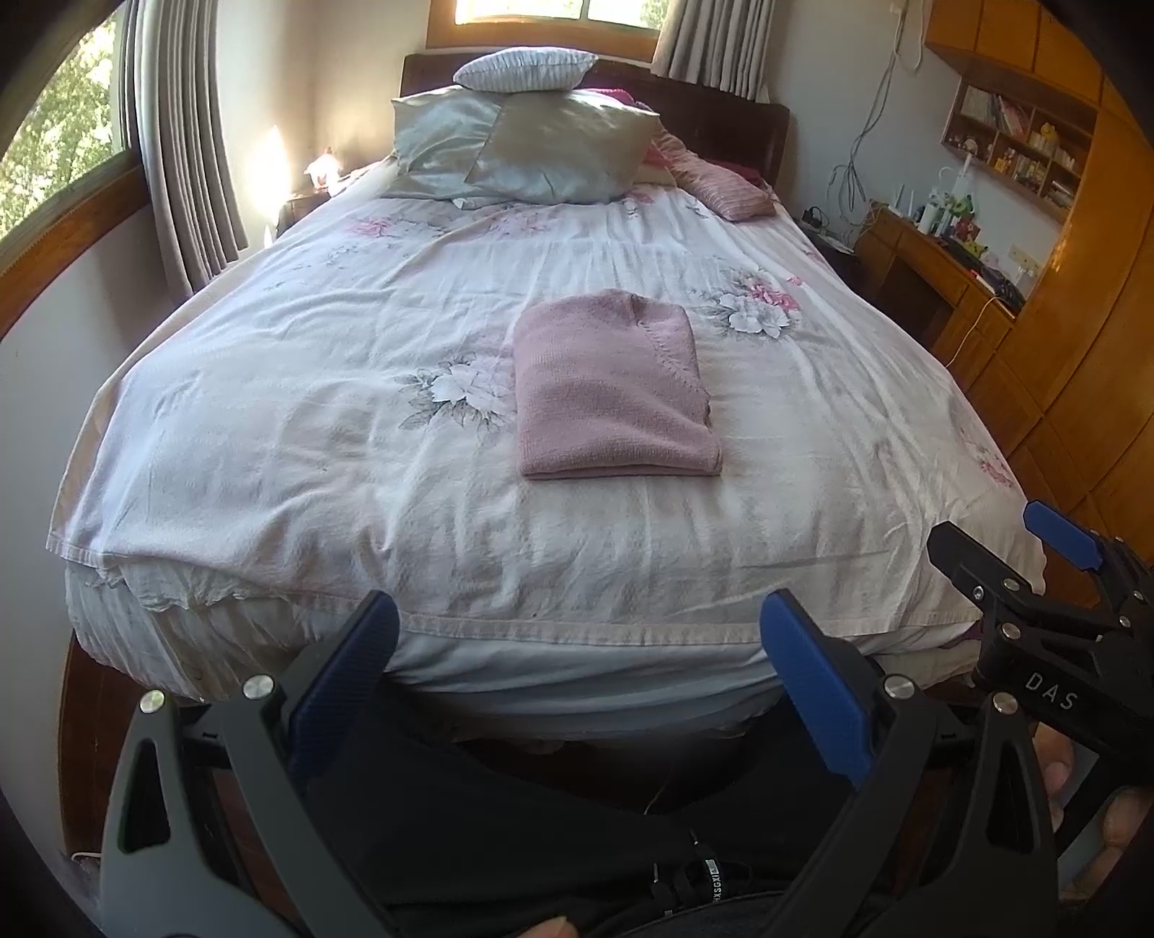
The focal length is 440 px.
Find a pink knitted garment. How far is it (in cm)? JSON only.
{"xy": [611, 395], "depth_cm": 46.1}
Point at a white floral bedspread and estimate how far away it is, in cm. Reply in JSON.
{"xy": [310, 434], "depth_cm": 41.4}
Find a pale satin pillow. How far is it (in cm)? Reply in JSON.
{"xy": [555, 148], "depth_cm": 92.9}
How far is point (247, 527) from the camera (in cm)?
34.0
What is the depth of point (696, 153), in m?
1.634
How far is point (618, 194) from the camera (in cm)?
104.6
